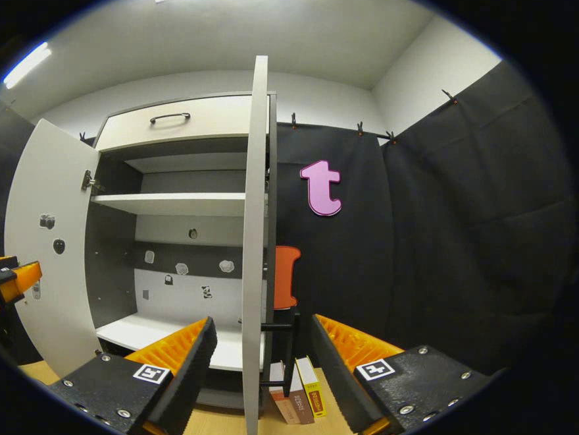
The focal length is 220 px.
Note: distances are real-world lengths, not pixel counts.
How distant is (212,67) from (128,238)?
230.5 cm

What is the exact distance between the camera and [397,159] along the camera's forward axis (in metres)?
0.97

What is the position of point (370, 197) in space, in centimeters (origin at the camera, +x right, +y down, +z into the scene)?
(37.5, -10.4, 91.2)

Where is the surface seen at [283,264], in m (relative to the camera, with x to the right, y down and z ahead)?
(-0.018, 0.202, 0.780)

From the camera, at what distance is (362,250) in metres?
0.83

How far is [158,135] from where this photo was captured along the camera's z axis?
349 millimetres

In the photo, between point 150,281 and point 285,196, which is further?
point 285,196

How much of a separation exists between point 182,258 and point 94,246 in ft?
1.00

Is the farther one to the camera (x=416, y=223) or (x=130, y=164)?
(x=416, y=223)

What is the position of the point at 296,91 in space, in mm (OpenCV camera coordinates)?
(119, -1417, 1757)

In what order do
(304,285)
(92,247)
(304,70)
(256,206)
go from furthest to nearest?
1. (304,70)
2. (304,285)
3. (92,247)
4. (256,206)

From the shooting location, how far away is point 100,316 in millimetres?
336

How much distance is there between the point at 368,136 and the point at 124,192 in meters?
1.19

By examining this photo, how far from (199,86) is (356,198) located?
2.06m

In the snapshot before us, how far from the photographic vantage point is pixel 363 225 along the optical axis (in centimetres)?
86.7

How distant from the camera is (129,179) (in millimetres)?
524

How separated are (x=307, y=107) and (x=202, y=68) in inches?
52.34

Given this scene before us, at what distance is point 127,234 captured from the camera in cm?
54.2

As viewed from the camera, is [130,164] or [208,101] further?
[130,164]

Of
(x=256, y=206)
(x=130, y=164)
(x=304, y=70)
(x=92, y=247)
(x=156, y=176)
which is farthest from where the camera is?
(x=304, y=70)

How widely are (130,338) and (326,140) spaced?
1189mm

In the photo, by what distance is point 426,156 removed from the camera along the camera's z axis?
0.77m

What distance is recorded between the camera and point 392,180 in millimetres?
981
